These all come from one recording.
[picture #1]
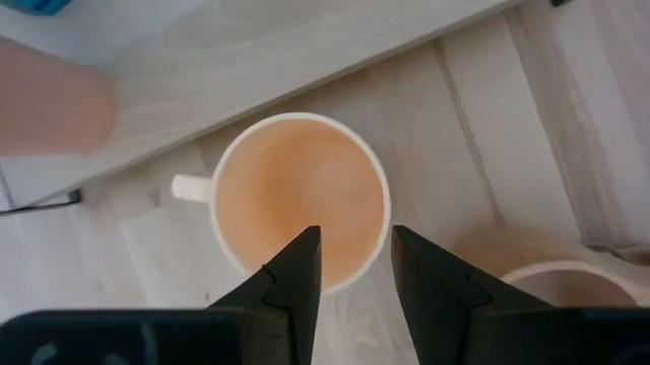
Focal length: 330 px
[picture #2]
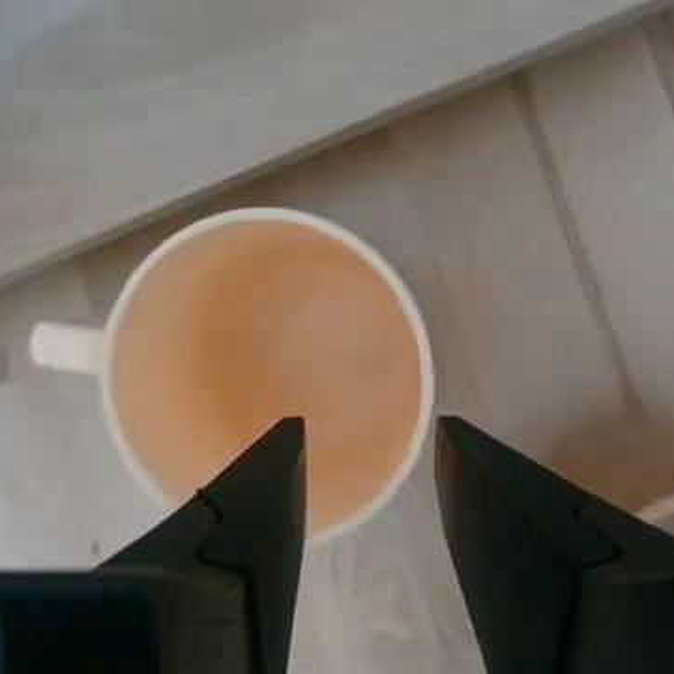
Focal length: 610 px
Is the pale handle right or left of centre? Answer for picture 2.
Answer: left
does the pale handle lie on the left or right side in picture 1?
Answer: left
